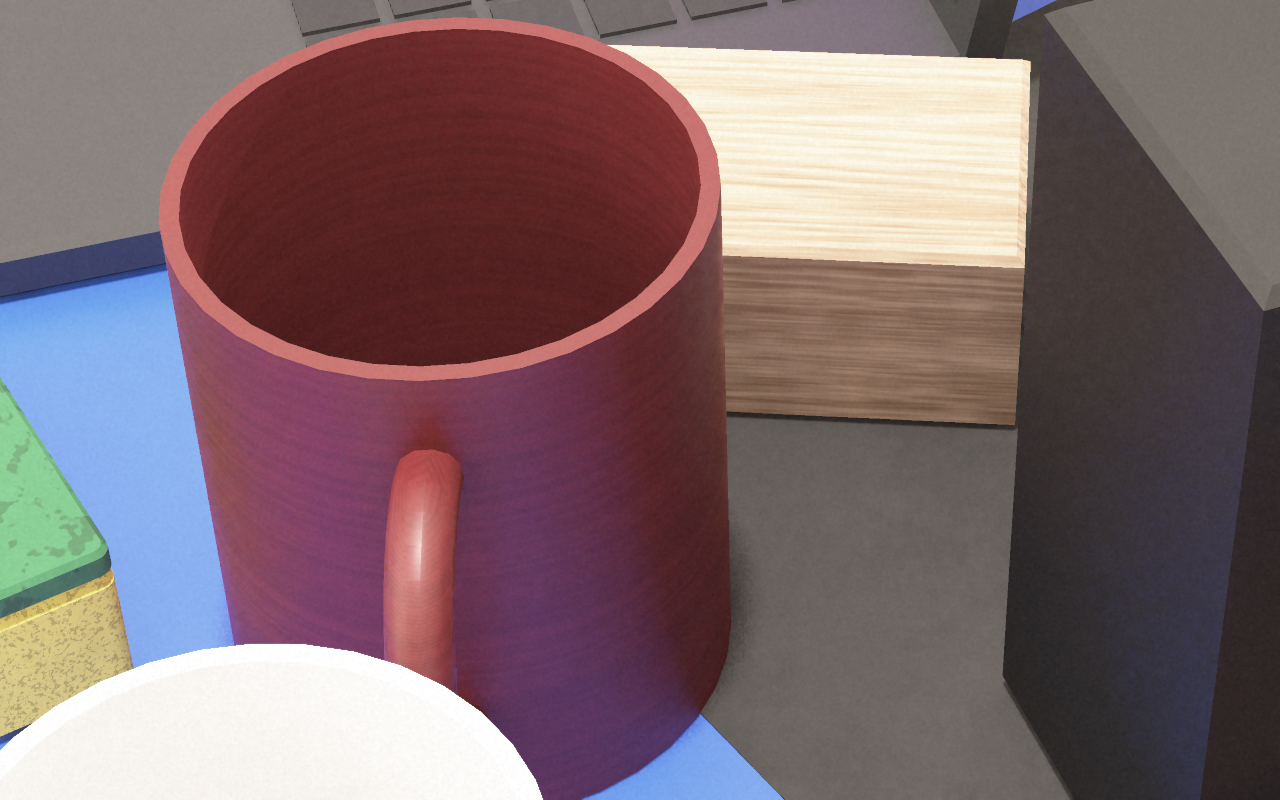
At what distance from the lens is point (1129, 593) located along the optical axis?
476mm

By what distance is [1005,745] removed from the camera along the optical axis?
0.535m

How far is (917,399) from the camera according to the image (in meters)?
0.585

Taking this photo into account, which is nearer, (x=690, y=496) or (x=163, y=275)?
(x=690, y=496)

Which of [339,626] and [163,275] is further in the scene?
[163,275]

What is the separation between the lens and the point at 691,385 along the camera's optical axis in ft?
1.614

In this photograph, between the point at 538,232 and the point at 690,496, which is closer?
the point at 690,496

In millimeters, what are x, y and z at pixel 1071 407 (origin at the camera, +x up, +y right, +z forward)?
(-1, 63, 479)

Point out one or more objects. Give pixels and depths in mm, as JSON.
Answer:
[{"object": "block", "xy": [866, 228], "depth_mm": 568}]

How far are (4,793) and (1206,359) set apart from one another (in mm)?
162

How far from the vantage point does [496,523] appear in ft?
1.581

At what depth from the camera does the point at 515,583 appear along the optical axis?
0.491 metres

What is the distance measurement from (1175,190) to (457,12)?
10.55 inches

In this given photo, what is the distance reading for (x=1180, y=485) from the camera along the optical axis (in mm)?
446

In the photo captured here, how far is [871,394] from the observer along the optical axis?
585 mm

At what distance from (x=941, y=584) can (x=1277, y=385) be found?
0.153 meters

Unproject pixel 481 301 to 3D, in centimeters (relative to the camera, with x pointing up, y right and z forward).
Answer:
(1.7, -2.7, 56.0)

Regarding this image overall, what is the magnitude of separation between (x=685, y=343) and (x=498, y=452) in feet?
0.110
